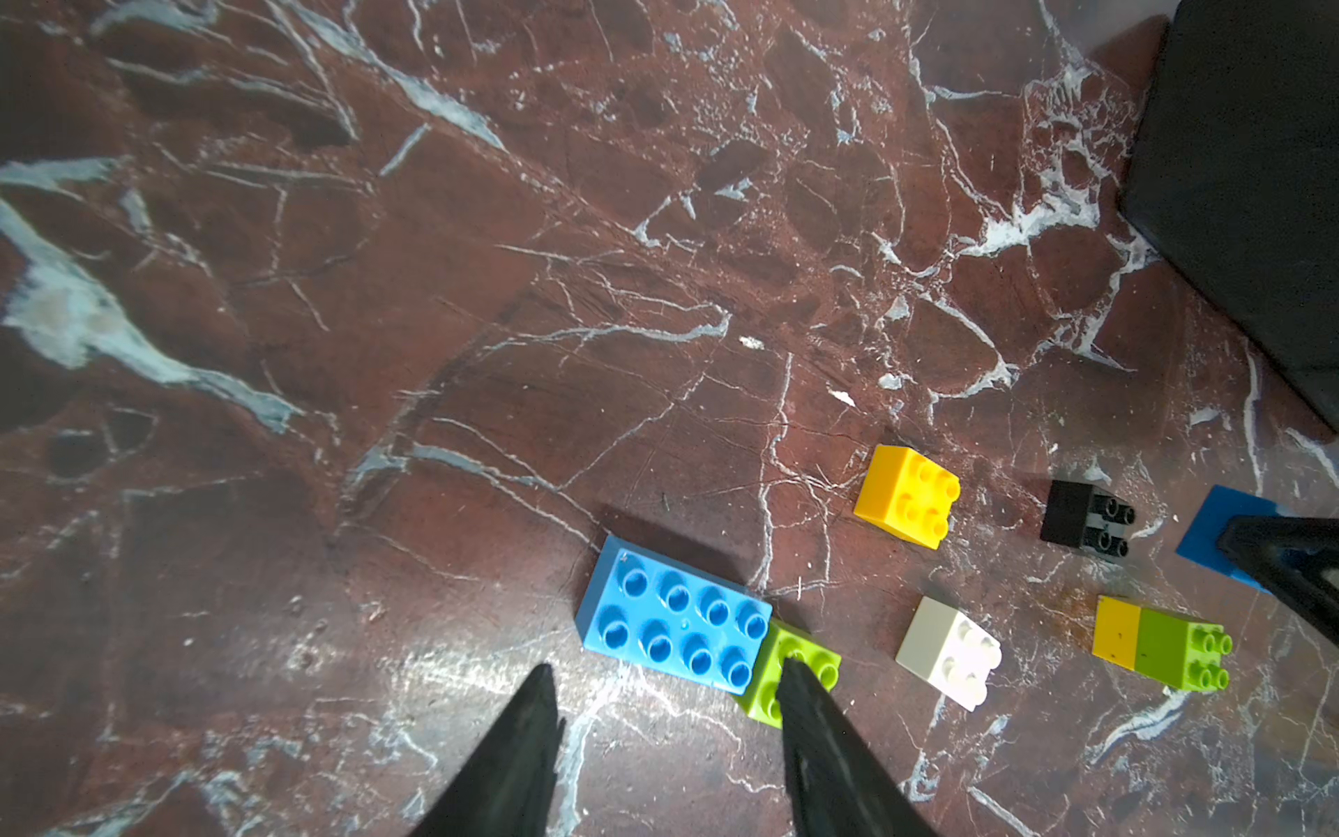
> With the lime green brick @ [1183, 646] as the destination, does the long blue lego brick @ [671, 620] travel closer to the camera or farther from the camera?
a. closer b. farther
b
> Ignoring left and right, is the orange-yellow brick @ [909, 492] up or down from the long blue lego brick @ [671, 620] in the picture?
a. down b. up
b
> What horizontal direction, left or right, takes the long blue lego brick @ [671, 620] to the orange-yellow brick @ [909, 492] in this picture?
a. right b. left
a
> The long blue lego brick @ [671, 620] is the destination. Which way should the lime green brick @ [1183, 646] be pushed: left or right?
a. right b. left
b
> Is the orange-yellow brick @ [909, 492] less than 3 inches in width?
a. No b. Yes
b
